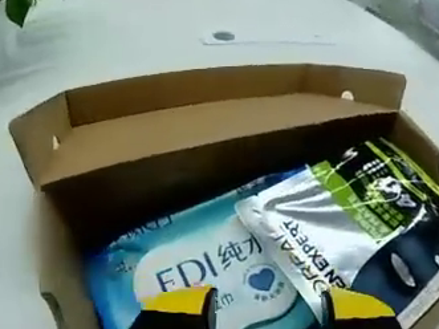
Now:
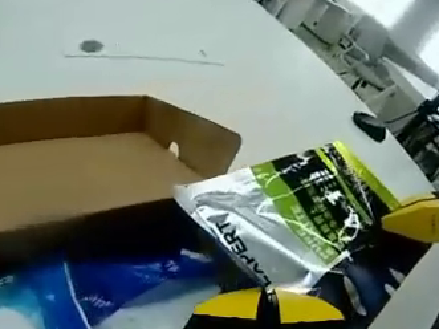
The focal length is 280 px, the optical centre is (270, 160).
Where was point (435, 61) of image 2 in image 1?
out of view
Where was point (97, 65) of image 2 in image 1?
[235, 50]
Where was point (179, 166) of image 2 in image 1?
[357, 104]
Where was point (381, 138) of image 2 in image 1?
out of view
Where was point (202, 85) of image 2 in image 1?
[326, 61]
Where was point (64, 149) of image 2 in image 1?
[252, 103]
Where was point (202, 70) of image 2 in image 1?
[320, 50]
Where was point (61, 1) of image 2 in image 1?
[168, 6]
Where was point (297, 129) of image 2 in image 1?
[408, 91]
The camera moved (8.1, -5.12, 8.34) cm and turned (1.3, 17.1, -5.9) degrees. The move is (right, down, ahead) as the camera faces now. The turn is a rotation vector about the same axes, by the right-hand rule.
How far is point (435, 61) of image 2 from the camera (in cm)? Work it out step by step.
Same point in image 1: out of view, so can't triangulate
Estimated depth ≈ 353.7 cm
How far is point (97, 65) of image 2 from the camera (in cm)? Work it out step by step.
Same point in image 1: (235, 50)
Lens distortion: too large to triangulate
Estimated depth ≈ 32.7 cm
